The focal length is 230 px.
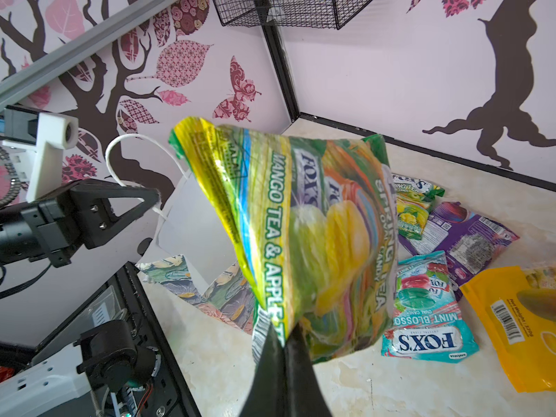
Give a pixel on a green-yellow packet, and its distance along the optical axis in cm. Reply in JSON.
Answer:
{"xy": [302, 230], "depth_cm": 8.5}

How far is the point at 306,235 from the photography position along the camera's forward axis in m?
0.085

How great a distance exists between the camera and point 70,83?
479 millimetres

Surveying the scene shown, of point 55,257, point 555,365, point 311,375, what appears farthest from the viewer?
point 555,365

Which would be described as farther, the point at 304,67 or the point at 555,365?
the point at 304,67

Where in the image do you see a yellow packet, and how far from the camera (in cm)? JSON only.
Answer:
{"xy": [545, 325], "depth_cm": 29.4}

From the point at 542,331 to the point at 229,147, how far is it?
438mm

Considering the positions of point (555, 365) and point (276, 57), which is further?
point (276, 57)

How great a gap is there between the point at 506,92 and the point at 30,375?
2.965 ft

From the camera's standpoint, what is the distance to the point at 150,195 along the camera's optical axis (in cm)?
29.3

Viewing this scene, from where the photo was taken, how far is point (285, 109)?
2.865ft

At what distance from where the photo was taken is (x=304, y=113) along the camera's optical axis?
866 mm

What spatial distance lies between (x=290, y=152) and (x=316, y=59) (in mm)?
707

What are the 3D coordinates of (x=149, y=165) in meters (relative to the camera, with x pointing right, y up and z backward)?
(-0.352, 0.112, -0.646)

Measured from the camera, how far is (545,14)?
1.081 feet

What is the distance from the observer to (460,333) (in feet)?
1.104

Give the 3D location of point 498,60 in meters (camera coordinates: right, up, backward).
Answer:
(0.398, 0.249, -0.399)

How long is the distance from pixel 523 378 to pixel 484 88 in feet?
1.498

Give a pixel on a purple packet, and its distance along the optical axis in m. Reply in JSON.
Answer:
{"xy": [465, 230], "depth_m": 0.408}

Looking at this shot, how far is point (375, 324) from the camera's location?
10.8cm
